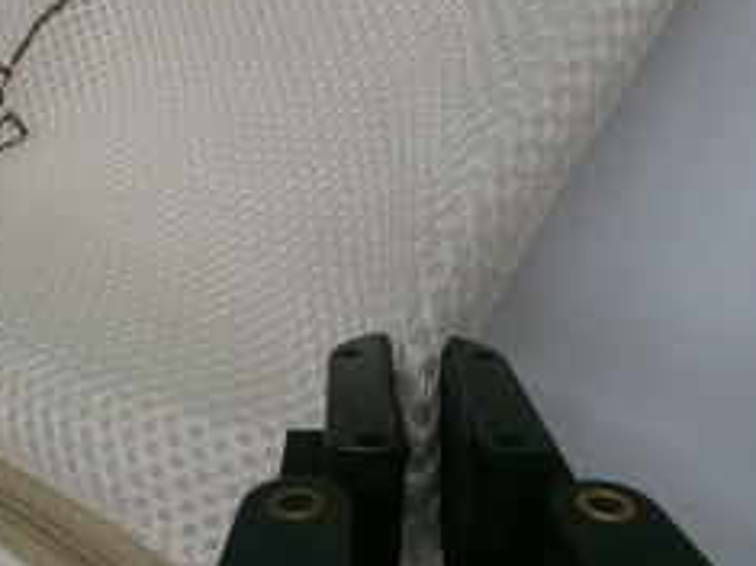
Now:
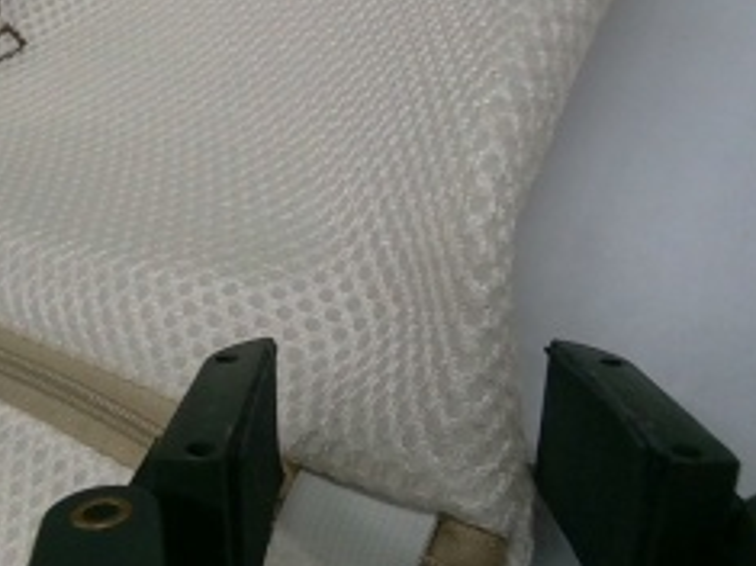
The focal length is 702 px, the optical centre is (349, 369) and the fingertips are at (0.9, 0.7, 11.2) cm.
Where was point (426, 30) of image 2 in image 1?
[404, 145]
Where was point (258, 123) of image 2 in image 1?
[246, 236]
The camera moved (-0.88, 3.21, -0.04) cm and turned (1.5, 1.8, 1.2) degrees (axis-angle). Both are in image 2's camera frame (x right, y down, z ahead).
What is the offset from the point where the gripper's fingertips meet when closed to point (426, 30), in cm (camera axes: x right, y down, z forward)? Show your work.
In image 1: (404, 145)
Lens distortion: small
Corrected for the turn = (404, 145) rotated by (-1.5, -1.8, -1.2) degrees = (377, 165)
Parallax in y = 165 - 30 = 135 px
Pixels from centre = 165 - 369 = -204 px
Depth = (focal length × move down - pixels from centre × move ahead) / parallax = (702 × 3.21 - (-204) × (-0.04)) / 135 = (2253.42 - 8.16) / 135 = 2245.26 / 135 = 16.6 cm
Right of the camera = (x - centre x) × depth / focal length = (426 - 349) × 16.6 / 702 = 1.8 cm
Down from the camera = (y - centre y) × depth / focal length = (30 - 369) × 16.6 / 702 = -8.0 cm
Offset = (right, down, depth) - fingertips = (1.8, -8.0, 16.6) - (0.9, 0.7, 11.2) = (0.9, -8.7, 5.4) cm
Between the fingers? no
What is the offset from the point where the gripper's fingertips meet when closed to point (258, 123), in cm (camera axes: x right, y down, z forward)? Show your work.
In image 1: (246, 236)
Lens distortion: small
Corrected for the turn = (246, 236) rotated by (-1.5, -1.8, -1.2) degrees = (221, 257)
Parallax in y = 257 - 123 = 134 px
Pixels from centre = 257 - 369 = -112 px
Depth = (focal length × move down - pixels from centre × move ahead) / parallax = (702 × 3.21 - (-112) × (-0.04)) / 134 = (2253.42 - 4.48) / 134 = 2248.94 / 134 = 16.8 cm
Right of the camera = (x - centre x) × depth / focal length = (258 - 349) × 16.8 / 702 = -2.2 cm
Down from the camera = (y - centre y) × depth / focal length = (123 - 369) × 16.8 / 702 = -5.9 cm
Offset = (right, down, depth) - fingertips = (-2.2, -5.9, 16.8) - (0.9, 0.7, 11.2) = (-3.1, -6.6, 5.6) cm
Between the fingers? no
